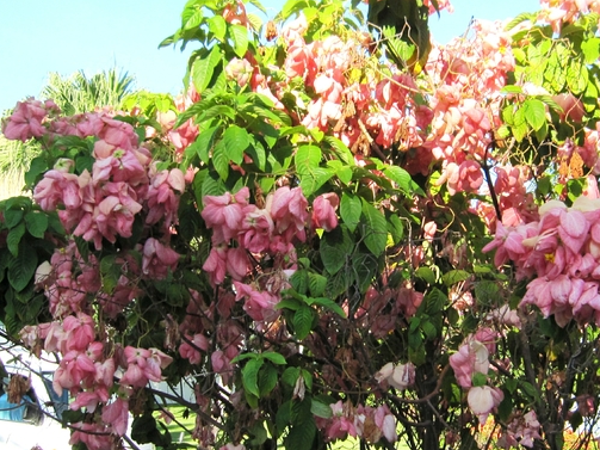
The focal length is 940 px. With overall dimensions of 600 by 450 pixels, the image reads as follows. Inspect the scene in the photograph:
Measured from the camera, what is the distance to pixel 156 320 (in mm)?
2579

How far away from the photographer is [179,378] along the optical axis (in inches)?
106

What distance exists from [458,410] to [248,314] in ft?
3.92

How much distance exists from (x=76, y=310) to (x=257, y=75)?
3.10ft

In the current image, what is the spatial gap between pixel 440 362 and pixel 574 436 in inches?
33.6

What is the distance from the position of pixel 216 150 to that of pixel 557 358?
1.24 m

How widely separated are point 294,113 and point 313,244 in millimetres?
462

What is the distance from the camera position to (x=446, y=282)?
2571mm

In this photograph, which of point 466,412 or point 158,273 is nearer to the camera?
point 158,273

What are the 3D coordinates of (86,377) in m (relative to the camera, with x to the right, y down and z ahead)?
(-0.47, 0.34, 2.16)

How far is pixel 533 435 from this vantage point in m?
2.36

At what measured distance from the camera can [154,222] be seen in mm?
2307

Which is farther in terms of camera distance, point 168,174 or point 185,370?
point 185,370

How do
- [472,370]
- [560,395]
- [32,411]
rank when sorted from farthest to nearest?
[32,411] > [560,395] > [472,370]

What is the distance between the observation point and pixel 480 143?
261 cm

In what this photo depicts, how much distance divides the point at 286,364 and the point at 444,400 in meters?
0.85

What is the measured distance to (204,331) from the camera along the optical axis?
8.72ft

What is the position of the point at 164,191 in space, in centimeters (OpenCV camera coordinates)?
(-31, -8, 220)

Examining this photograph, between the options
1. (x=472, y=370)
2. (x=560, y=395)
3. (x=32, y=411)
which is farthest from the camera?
(x=32, y=411)

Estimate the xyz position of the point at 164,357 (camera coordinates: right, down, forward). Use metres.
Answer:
(-0.32, 0.32, 2.31)

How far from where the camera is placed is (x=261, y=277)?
2.29 m

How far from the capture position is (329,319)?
2.58m

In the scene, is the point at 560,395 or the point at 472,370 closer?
the point at 472,370
